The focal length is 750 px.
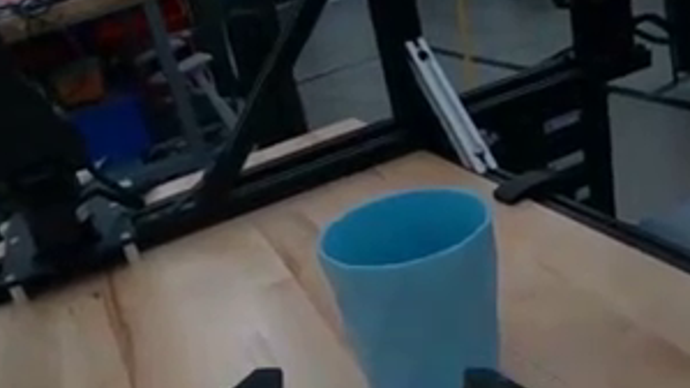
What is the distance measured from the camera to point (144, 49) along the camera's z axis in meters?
3.302

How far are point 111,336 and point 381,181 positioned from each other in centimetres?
29.6

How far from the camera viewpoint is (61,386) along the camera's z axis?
0.503 m

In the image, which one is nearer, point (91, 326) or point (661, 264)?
point (661, 264)

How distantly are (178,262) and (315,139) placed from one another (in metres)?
0.263

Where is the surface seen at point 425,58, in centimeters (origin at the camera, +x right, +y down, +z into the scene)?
(7.7, -12.8, 74.6)

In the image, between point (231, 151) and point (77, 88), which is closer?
point (231, 151)

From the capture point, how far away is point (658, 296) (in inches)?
17.30

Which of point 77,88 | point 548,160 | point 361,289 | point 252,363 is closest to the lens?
point 361,289

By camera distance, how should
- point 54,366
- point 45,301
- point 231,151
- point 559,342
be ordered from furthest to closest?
point 231,151 → point 45,301 → point 54,366 → point 559,342

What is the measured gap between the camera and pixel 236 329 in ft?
1.707

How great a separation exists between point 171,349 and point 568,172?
0.505m

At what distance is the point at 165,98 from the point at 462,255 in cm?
295.1

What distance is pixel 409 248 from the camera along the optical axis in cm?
41.7

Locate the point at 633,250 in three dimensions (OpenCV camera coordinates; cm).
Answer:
(18.8, 3.8, 49.5)

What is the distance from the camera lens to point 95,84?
126.80 inches

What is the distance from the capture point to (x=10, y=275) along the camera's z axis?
665 mm

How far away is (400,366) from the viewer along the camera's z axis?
36.7 centimetres

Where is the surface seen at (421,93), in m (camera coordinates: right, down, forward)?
(0.073, -0.096, 0.752)

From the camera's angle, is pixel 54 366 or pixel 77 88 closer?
pixel 54 366

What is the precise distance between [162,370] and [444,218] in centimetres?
22.3

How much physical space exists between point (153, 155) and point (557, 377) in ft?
9.406

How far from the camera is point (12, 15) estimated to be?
8.611ft
